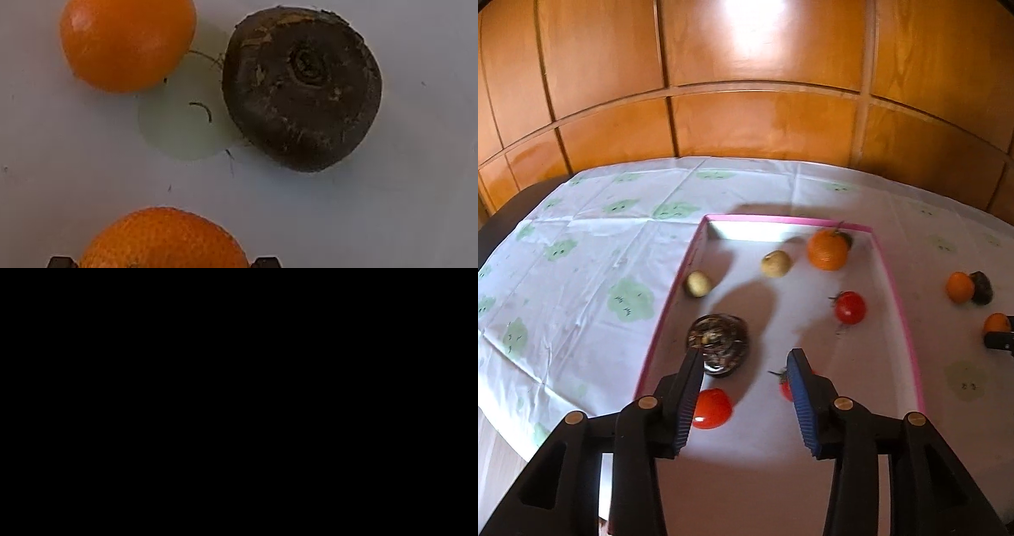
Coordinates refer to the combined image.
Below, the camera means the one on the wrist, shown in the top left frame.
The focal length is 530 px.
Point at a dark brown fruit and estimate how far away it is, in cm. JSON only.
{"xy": [303, 100], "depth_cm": 13.2}
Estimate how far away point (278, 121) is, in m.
0.132
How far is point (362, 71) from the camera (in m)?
0.135
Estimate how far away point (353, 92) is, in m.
0.134
